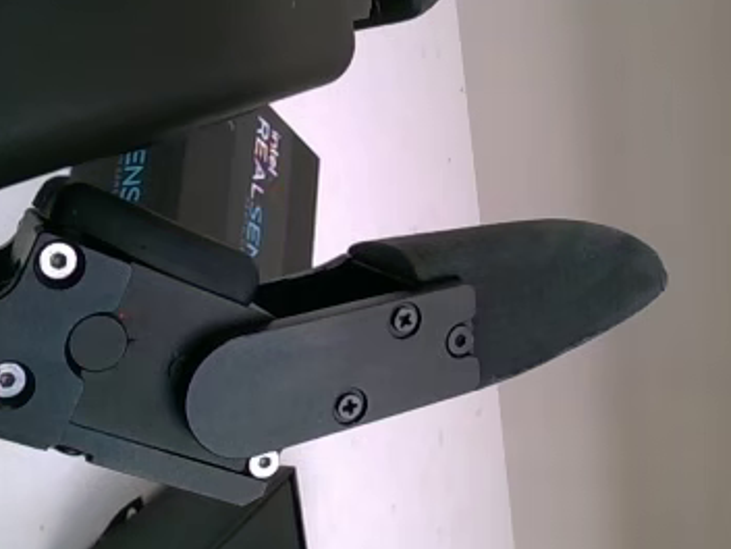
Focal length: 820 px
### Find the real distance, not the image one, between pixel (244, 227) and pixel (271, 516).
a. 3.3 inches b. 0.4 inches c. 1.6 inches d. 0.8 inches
a. 3.3 inches

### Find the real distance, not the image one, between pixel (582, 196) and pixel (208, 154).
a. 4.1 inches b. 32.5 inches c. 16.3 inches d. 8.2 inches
c. 16.3 inches

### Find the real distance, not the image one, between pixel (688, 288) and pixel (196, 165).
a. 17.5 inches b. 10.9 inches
a. 17.5 inches

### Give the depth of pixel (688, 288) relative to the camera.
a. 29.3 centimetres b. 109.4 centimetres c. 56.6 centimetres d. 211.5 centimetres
c. 56.6 centimetres

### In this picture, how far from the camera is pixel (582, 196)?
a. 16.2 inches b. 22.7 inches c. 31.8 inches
b. 22.7 inches

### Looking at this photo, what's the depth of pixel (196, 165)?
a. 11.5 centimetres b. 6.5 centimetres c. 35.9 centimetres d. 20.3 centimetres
d. 20.3 centimetres

